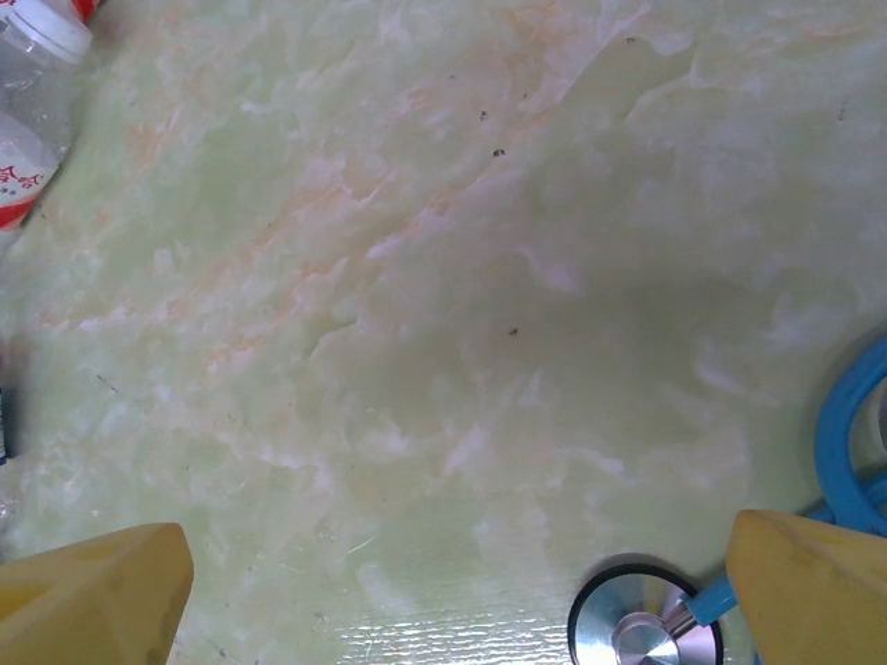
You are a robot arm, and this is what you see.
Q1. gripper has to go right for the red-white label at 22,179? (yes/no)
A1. no

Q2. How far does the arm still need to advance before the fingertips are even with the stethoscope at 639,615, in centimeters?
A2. I'd say 4.5 cm.

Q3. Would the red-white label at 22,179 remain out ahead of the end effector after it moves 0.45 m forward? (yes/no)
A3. no

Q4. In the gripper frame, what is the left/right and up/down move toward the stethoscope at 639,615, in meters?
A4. Move the gripper 0.058 m to the right and 0.077 m down.

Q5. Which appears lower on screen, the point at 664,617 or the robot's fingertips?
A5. The point at 664,617 is lower in the photo.

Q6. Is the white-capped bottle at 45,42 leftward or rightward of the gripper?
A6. The answer is left.

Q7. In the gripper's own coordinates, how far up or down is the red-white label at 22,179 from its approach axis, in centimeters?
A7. Move 2.6 cm up.

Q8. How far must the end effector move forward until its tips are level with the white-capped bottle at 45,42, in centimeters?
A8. About 24.2 cm along the axis.

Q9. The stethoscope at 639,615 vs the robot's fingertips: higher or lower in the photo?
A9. The stethoscope at 639,615 is lower in the photo.

